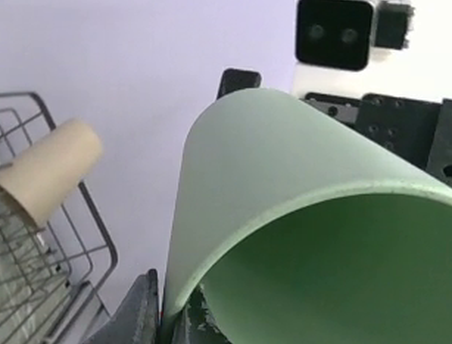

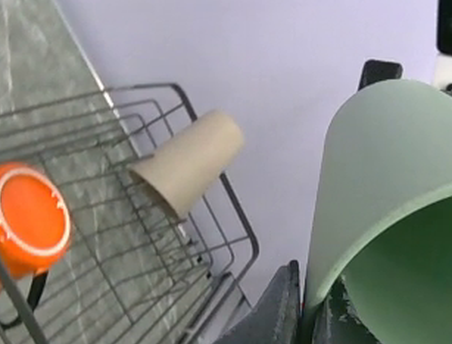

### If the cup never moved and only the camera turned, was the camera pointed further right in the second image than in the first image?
no

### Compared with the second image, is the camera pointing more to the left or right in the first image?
right

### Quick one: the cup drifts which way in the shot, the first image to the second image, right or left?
right

